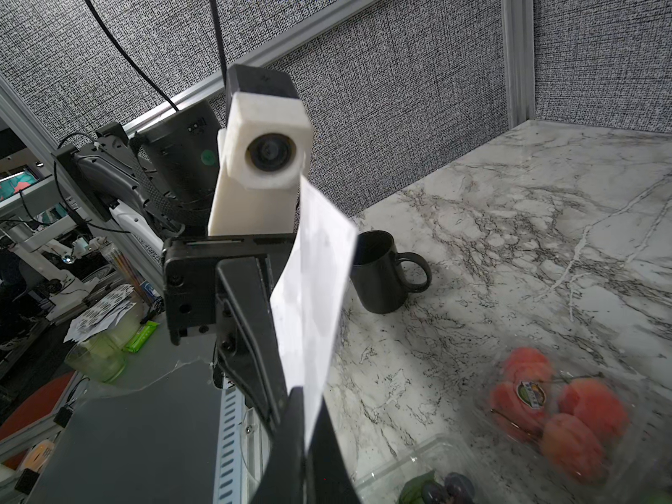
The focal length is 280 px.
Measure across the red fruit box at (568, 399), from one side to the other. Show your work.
Physical size ≈ 11.7 cm
Edge pixels: (526, 458), (593, 365)
Size in pixels = √((593 - 526)² + (458 - 365)²) = 115 px
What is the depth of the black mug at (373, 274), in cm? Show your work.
Physical size ≈ 9.6 cm
Edge pixels: (354, 287), (407, 252)
Size in pixels = √((407 - 354)² + (287 - 252)²) = 64 px
Depth = focal length · physical size / size in pixels = 280 · 9.6 / 64 = 42.0 cm
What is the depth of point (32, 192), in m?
0.698
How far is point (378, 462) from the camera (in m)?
0.309
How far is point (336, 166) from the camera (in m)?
0.770
